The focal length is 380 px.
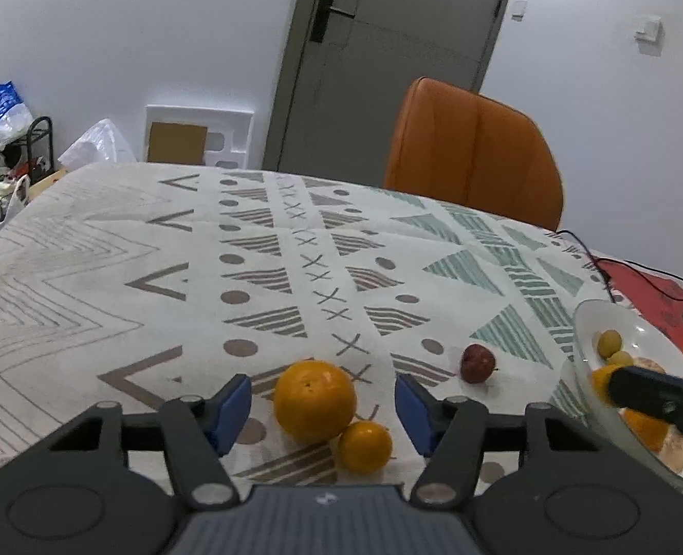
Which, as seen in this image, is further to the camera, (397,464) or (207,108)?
(207,108)

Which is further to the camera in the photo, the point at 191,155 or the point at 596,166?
the point at 191,155

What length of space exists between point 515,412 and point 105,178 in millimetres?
430

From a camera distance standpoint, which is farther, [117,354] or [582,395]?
[582,395]

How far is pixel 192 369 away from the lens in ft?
0.597

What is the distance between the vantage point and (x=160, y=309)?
0.214m

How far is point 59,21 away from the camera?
993 millimetres

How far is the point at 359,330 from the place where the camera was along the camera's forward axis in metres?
0.241

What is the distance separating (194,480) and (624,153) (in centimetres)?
125.9

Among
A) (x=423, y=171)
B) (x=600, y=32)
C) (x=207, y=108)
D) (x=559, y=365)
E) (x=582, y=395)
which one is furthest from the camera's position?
(x=207, y=108)

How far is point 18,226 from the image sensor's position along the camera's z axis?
240mm

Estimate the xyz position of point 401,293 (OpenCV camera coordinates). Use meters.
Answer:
(0.046, 0.012, 0.292)

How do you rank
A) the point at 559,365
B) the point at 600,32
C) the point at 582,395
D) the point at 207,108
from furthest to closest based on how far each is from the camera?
the point at 207,108 > the point at 600,32 > the point at 559,365 > the point at 582,395

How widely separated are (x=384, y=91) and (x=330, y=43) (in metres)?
0.321

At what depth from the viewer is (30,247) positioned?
22.4 cm

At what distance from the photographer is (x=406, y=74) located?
58.97 inches

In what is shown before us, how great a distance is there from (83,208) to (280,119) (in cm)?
137.9

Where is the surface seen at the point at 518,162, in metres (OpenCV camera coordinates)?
(0.406, -0.264, 0.781)

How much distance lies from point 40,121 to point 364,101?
1.428m

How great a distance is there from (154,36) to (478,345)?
1626 mm

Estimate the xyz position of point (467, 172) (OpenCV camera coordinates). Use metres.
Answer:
(0.272, -0.225, 0.771)

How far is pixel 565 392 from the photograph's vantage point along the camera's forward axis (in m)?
0.244

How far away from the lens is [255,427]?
6.78 inches
